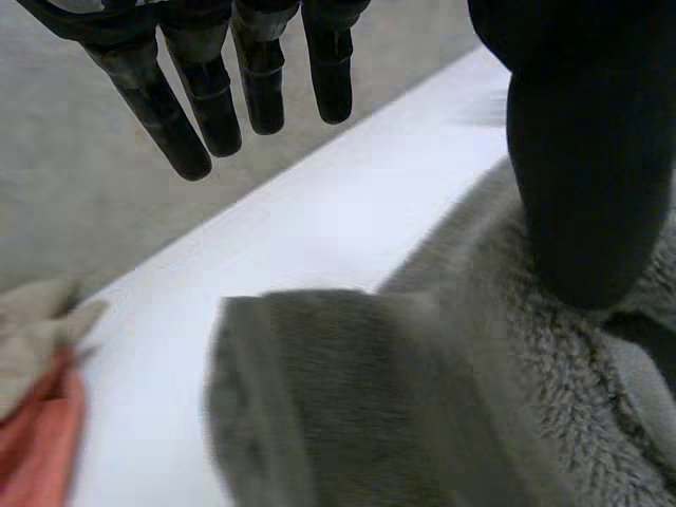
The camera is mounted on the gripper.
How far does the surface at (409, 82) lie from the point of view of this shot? 73.3 centimetres.
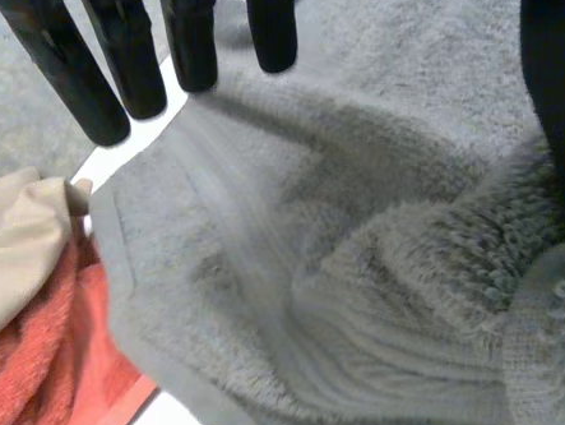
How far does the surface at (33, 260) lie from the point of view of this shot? 26.1 centimetres.
